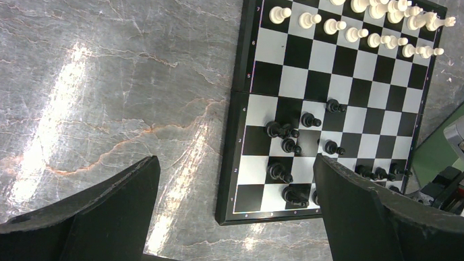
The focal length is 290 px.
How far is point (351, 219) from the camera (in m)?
0.102
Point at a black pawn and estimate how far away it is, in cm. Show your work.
Location: (276, 168)
Edges: (271, 164), (287, 183)
Size in the image = sqrt((287 - 271)^2 + (183 - 164)^2) = 25 px
Actual size ≈ 2.8 cm
Distance = focal length * actual size / size in the image = 290 * 2.8 / 25 = 32.5 cm
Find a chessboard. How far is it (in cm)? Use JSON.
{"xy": [313, 74], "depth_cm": 31.6}
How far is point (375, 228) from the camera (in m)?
0.084
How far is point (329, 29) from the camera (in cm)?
30.9
